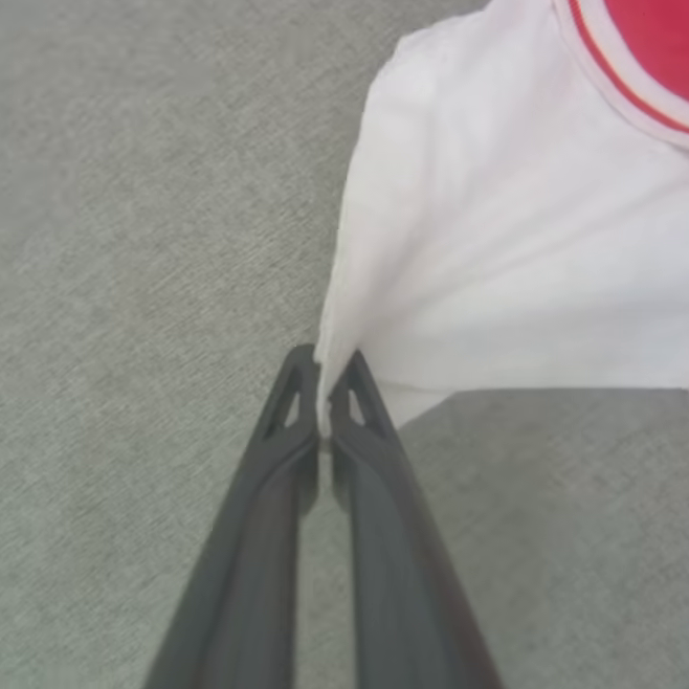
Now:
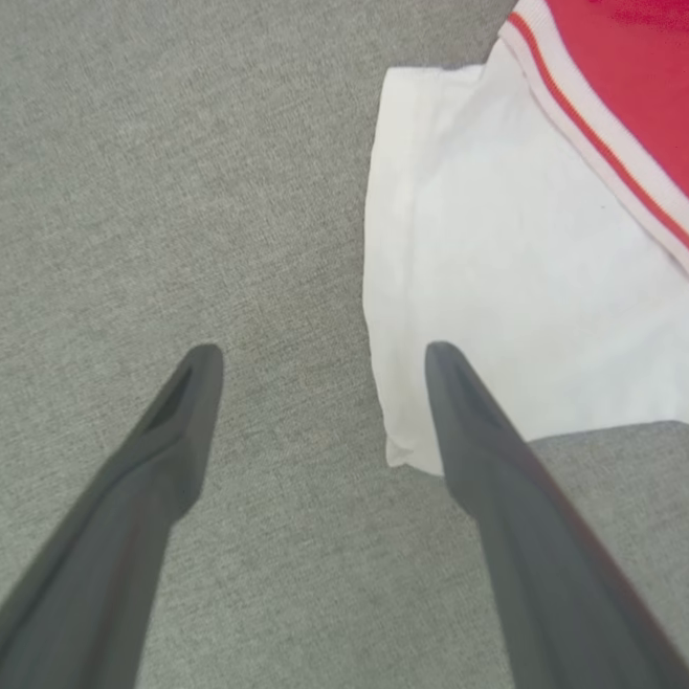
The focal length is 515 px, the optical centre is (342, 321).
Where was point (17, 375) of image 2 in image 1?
out of view
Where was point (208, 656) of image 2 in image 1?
out of view
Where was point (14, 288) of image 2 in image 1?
out of view
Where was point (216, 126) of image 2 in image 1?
[93, 313]
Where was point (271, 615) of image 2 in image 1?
out of view
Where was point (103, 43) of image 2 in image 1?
out of view
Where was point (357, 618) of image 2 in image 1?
out of view
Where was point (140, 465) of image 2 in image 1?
on the gripper
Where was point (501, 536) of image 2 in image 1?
on the gripper
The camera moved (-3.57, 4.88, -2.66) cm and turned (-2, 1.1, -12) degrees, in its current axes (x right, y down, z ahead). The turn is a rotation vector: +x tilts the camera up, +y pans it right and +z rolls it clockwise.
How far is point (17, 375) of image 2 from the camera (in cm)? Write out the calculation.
Same point in image 1: out of view, so can't triangulate
Depth ≈ 19.2 cm
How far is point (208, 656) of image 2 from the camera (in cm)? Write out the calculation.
Same point in image 1: out of view, so can't triangulate
Depth ≈ 18.0 cm
